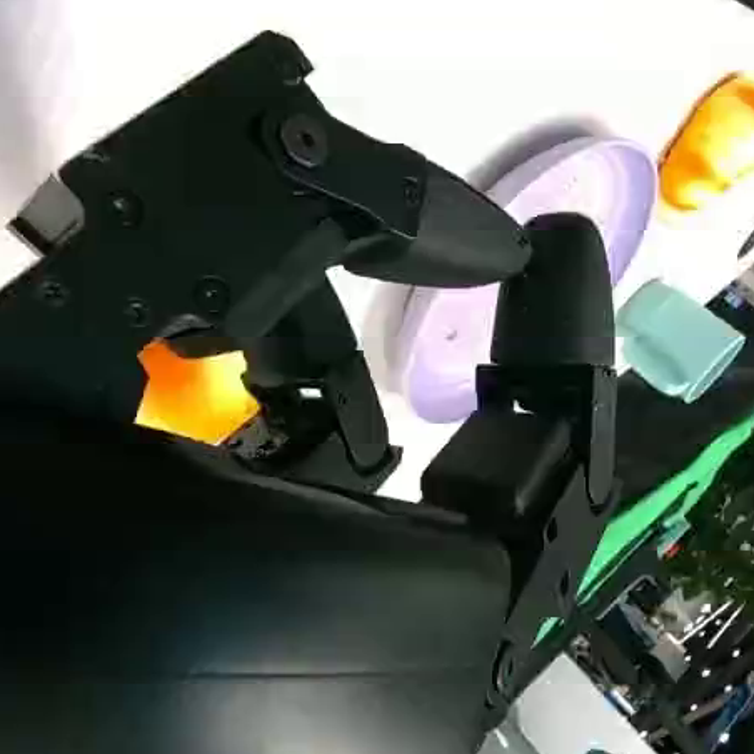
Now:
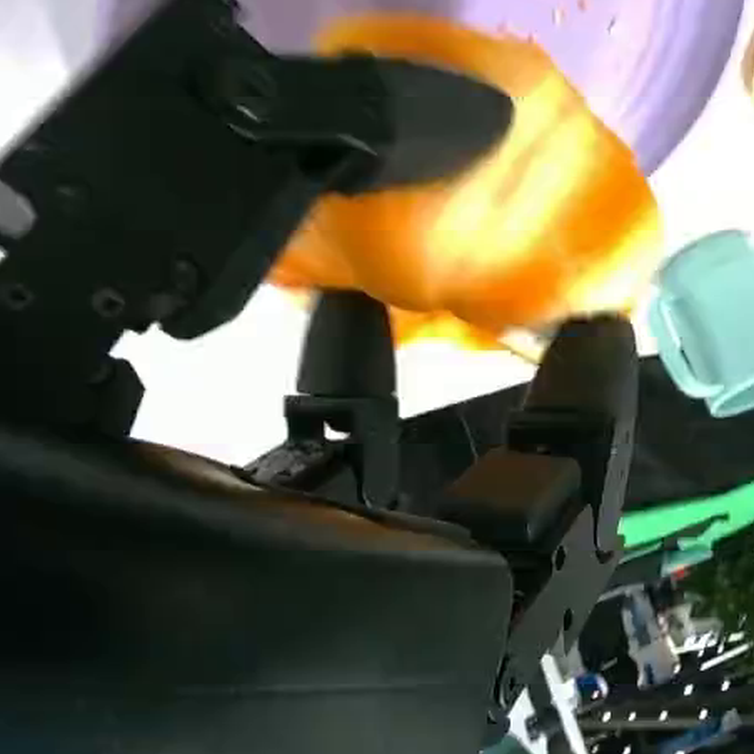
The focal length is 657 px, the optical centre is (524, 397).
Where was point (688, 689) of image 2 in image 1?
[705, 672]
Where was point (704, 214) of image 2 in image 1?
[634, 279]
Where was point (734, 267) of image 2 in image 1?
[666, 305]
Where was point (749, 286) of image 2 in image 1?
[678, 312]
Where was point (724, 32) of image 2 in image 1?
[644, 199]
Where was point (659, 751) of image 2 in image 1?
[706, 740]
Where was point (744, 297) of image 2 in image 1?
[678, 321]
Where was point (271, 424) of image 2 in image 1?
hidden
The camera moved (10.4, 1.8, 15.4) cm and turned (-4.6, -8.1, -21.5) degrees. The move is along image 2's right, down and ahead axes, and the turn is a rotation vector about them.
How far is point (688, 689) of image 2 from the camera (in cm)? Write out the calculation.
In image 1: (705, 672)
Lens distortion: small
With the camera's turn undone = (705, 672) rotated by (4.6, 8.1, 21.5) degrees = (692, 686)
Parallax in x = 692 - 688 = 4 px, too small to triangulate
Depth ≈ 458.7 cm
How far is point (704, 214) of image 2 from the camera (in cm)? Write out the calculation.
In image 1: (634, 279)
Lens distortion: small
With the camera's turn undone = (634, 279) rotated by (4.6, 8.1, 21.5) degrees = (781, 289)
Parallax in x = 781 - 704 = 77 px
Pixels from centre = 781 - 524 = 257 px
Depth = (focal length * move right - pixels from centre * move ahead) / parallax = (657 * 10.4 - 257 * 15.4) / 77 = (6832.8 - 3957.8) / 77 = 2875 / 77 = 37.3 cm
